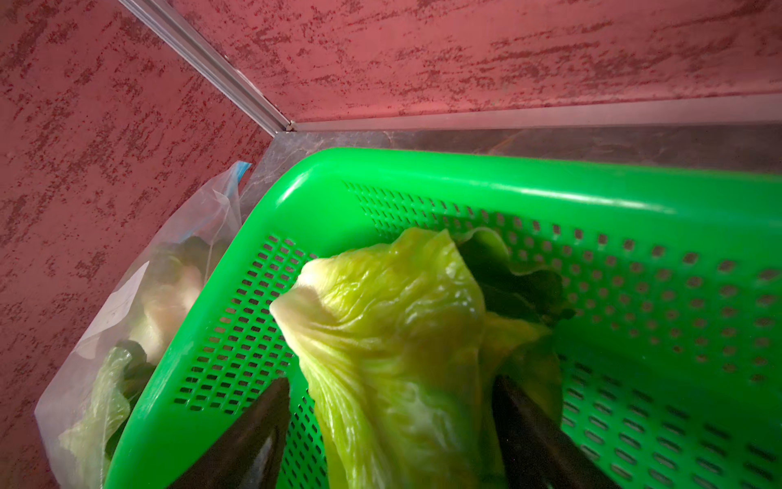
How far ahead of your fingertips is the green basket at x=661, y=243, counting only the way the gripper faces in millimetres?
~13 mm

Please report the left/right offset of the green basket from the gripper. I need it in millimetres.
right by 84 mm

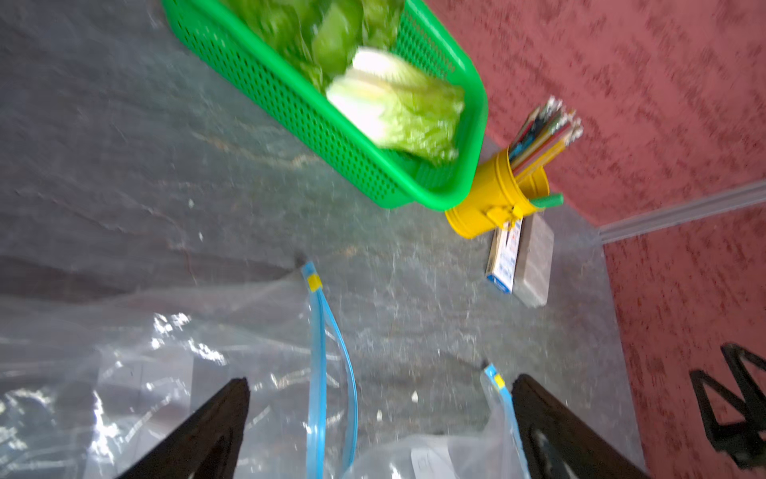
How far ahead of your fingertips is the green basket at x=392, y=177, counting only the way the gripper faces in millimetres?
~184 mm

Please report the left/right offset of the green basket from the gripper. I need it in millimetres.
right by 11 mm

